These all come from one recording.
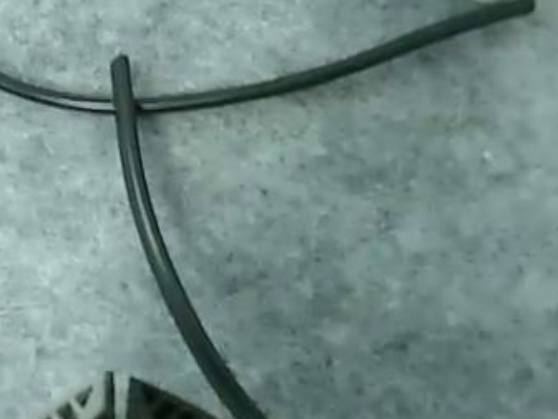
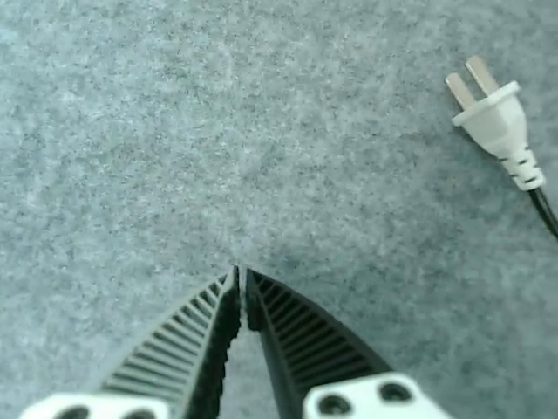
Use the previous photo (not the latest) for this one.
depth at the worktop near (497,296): 14.3 centimeters
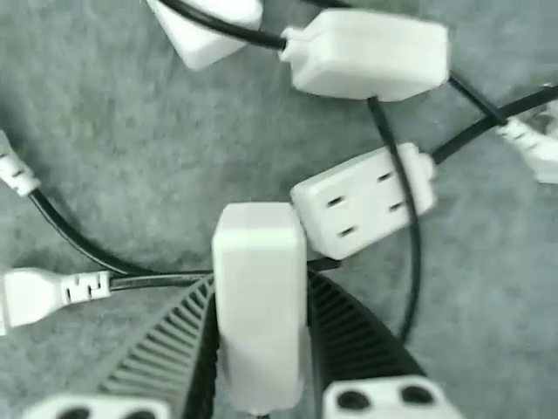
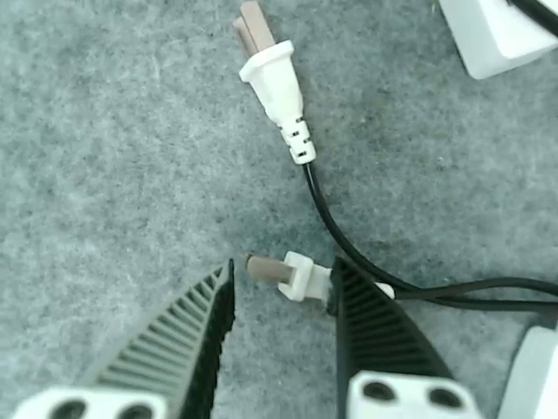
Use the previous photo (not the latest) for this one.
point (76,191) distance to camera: 14.1 centimeters
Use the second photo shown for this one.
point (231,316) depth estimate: 11.1 centimeters
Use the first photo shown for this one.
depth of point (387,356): 14.0 centimeters
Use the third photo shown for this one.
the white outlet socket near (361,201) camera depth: 13.8 centimeters
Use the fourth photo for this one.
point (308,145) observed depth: 12.2 centimeters
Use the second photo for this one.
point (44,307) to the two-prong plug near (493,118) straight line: 16.8 centimeters
